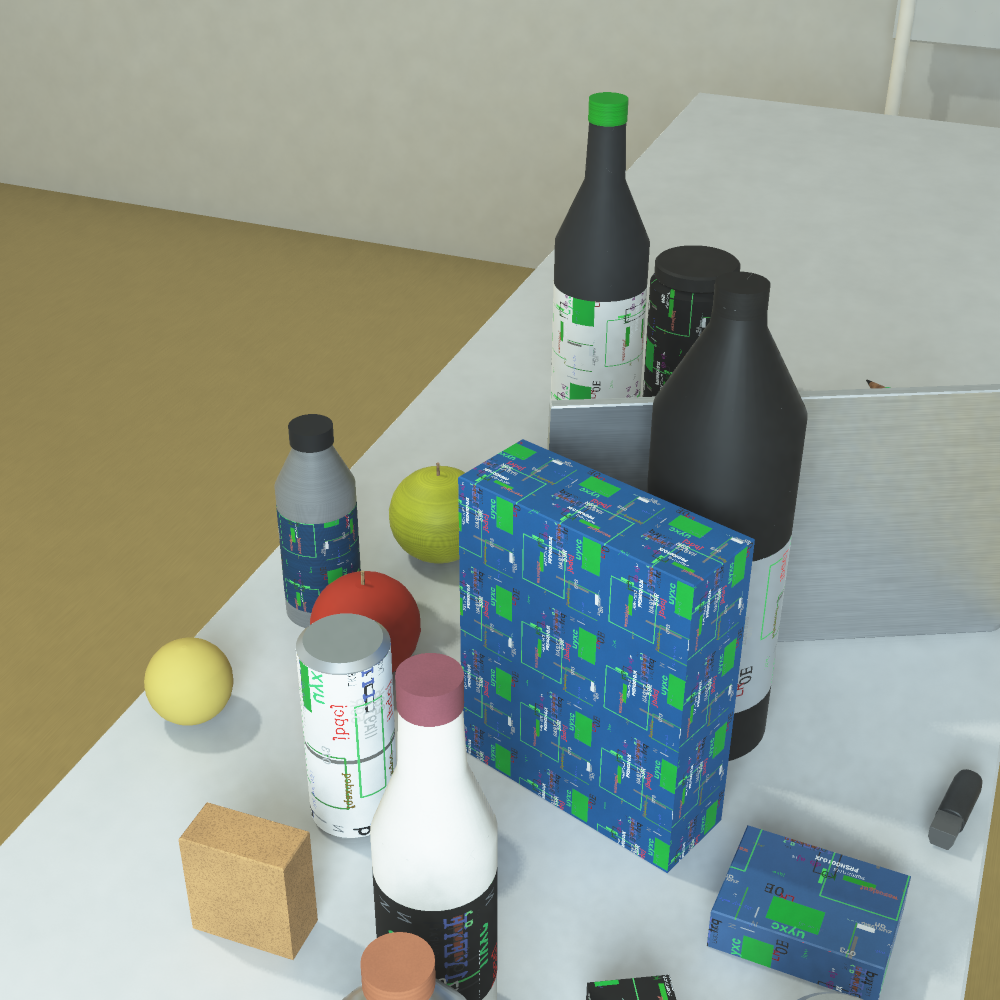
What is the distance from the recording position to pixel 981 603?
1.011 m

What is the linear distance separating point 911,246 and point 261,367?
175.7 cm

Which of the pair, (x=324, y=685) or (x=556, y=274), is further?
(x=556, y=274)

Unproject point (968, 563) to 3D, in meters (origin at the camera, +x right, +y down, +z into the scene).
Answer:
(0.319, 0.043, 0.985)

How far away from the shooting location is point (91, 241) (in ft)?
12.024

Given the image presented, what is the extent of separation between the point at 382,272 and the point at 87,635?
1474 mm

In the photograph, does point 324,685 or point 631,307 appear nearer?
point 324,685

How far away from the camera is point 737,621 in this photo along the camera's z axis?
0.785 m

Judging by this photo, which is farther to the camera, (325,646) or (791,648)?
(791,648)

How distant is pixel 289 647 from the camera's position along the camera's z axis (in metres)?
1.015

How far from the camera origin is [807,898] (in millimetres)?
786

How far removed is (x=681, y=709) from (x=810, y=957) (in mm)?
147

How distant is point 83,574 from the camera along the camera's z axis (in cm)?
244.9

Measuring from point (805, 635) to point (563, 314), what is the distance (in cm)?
33.0

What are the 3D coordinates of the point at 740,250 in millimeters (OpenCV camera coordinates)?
(268, -278, 1613)

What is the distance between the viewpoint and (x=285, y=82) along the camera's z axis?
3.525 meters

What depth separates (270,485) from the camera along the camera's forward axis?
268.9 centimetres
